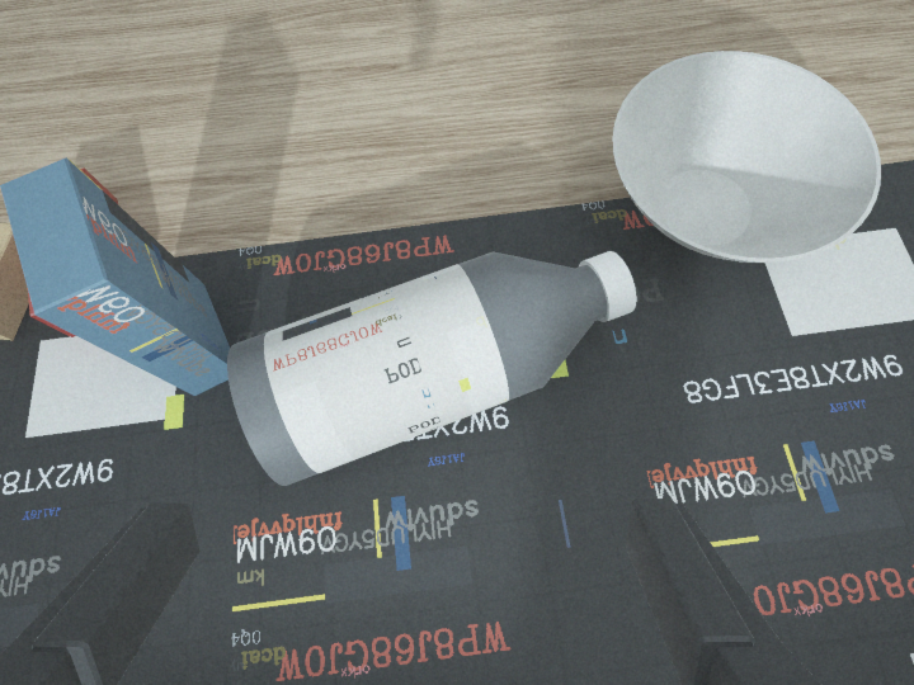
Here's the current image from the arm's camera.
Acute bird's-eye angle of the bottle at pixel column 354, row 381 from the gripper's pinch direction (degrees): 20
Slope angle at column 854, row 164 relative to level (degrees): 59
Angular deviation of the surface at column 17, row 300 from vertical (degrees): 0
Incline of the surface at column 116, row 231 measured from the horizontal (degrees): 90
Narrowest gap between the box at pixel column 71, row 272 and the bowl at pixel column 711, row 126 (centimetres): 20.2
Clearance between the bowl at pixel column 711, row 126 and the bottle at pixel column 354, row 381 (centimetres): 2.1
